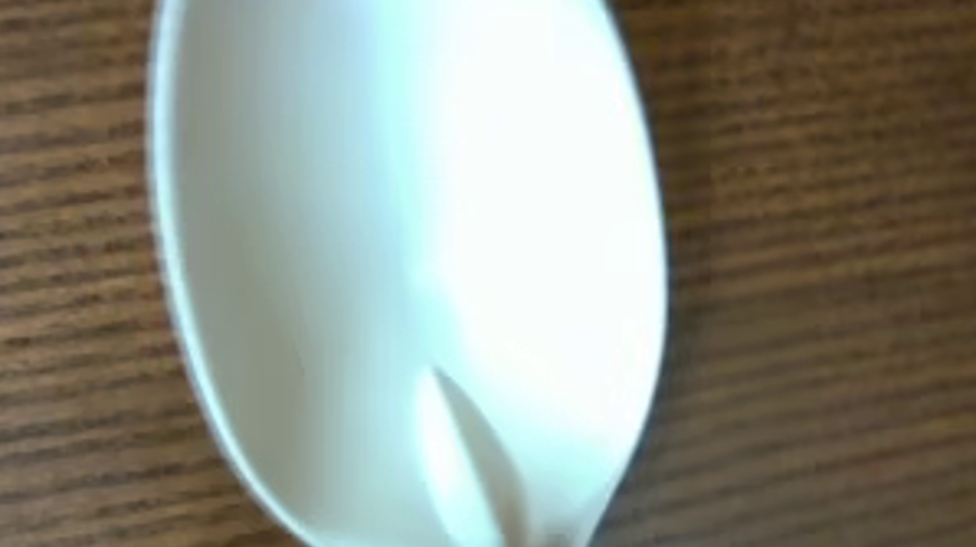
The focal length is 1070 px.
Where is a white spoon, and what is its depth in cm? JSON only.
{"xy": [414, 237], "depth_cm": 8.7}
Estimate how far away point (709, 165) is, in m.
0.093
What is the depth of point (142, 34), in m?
0.085
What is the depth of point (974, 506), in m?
0.104
